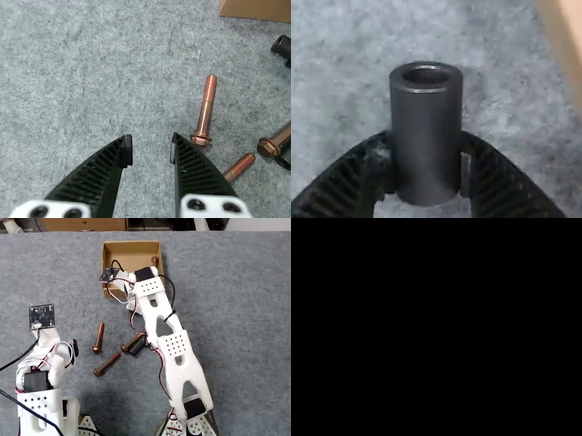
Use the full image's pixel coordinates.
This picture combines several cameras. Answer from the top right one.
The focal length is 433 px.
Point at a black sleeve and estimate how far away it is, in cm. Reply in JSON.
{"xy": [426, 128], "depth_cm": 10.5}
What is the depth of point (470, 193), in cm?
11.2
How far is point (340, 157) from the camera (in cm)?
11.4
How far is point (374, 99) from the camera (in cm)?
11.8
